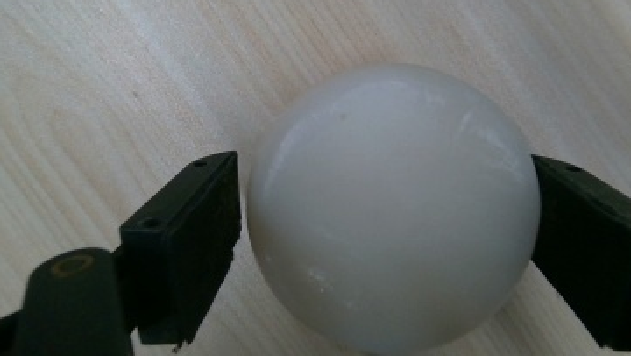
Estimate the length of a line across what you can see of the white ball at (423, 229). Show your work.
True size ≈ 6.0 cm
Opposite edges: (273, 126), (511, 290)
Size in pixels = √((511 - 273)² + (290 - 126)²) = 289 px
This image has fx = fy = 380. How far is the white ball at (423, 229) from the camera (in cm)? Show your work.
Distance = focal length · true size / size in pixels = 380 · 6.0 / 289 = 7.9 cm
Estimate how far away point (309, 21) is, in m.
0.11
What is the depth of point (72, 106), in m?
0.11
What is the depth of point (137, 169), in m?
0.11
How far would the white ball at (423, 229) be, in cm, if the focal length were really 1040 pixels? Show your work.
Distance = focal length · true size / size in pixels = 1040 · 6.0 / 289 = 21.6 cm
